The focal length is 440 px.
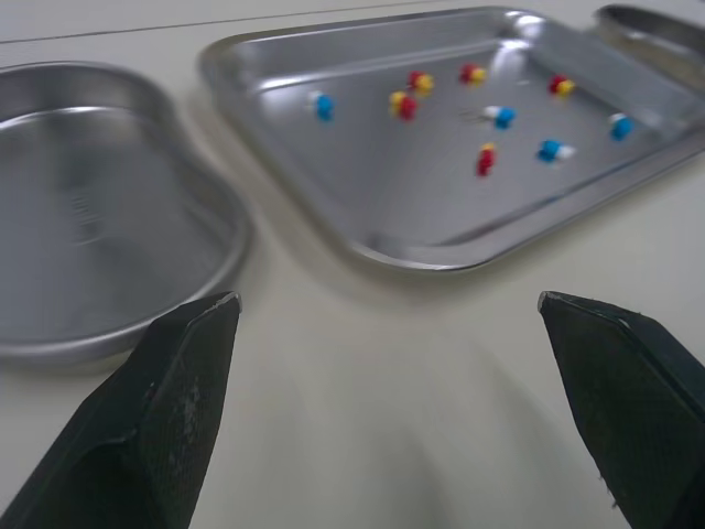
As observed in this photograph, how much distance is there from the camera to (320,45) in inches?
11.26

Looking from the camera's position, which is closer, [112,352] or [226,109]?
[112,352]

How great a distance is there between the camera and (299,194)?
0.17m

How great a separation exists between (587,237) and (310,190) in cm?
13.5

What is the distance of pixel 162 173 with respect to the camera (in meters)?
0.18

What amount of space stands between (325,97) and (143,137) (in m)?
0.11

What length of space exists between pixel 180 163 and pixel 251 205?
39mm

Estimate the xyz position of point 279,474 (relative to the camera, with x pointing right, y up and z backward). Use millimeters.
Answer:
(-21, -58, -119)

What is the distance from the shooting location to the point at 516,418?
141 mm

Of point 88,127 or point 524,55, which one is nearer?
point 88,127

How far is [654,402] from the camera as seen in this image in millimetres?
65

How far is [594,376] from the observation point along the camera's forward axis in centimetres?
8.0

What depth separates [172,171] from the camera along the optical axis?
187 millimetres

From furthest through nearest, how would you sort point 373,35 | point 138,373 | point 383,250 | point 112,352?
point 373,35 > point 383,250 > point 112,352 > point 138,373

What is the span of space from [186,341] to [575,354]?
7.3 centimetres

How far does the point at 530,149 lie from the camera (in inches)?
10.21

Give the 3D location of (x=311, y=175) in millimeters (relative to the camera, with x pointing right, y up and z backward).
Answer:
(-19, 36, -176)

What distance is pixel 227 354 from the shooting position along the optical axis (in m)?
0.09

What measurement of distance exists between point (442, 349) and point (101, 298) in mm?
118

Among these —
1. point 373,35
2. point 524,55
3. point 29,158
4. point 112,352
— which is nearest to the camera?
point 112,352

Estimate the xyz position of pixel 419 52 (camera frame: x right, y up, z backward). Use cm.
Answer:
(4.8, 16.3, -33.3)

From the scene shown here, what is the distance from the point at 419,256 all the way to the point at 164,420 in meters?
0.11

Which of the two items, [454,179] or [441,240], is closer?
[441,240]
